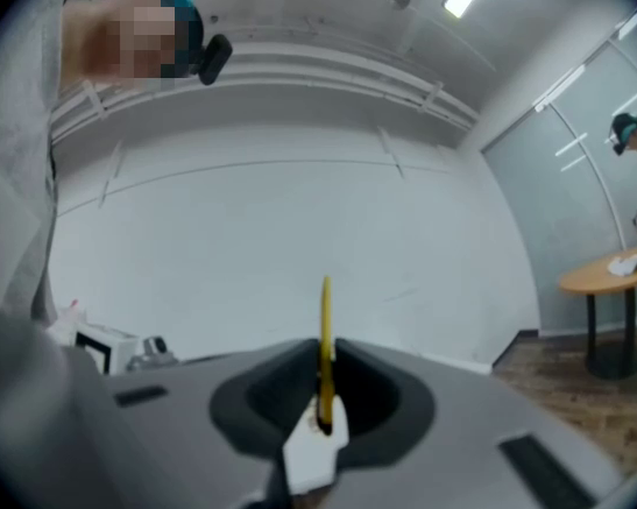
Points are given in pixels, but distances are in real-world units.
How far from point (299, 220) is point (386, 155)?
1.032 meters

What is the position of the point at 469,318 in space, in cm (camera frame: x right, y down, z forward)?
(118.9, 51.0, 106.1)

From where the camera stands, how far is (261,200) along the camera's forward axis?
1021 mm

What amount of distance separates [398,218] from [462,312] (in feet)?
2.920

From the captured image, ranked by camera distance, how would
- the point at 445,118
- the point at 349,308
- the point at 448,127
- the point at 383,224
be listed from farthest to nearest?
the point at 448,127 → the point at 445,118 → the point at 383,224 → the point at 349,308

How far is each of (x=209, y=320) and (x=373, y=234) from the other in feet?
3.571

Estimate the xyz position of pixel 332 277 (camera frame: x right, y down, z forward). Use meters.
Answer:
(0.080, 0.133, 0.985)

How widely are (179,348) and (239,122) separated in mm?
1640

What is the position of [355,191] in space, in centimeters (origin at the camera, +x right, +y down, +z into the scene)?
(26.4, -44.9, 118.5)

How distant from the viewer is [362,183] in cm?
122.0

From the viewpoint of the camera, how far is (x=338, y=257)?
3.362 ft

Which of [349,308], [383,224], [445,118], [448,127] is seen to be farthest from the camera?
[448,127]

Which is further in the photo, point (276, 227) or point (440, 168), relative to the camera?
point (440, 168)

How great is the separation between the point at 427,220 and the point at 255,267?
1.301m

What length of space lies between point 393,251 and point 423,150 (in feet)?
4.358

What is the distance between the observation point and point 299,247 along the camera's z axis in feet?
3.262

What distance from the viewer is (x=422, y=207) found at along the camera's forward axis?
4.160 feet

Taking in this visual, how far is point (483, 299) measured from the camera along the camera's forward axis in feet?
3.698

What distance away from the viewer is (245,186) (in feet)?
3.362

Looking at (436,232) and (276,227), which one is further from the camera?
(436,232)

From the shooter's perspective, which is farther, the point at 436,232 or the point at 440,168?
the point at 440,168

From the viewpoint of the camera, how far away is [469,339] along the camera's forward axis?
1.016 meters

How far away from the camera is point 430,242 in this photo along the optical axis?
1.180 metres
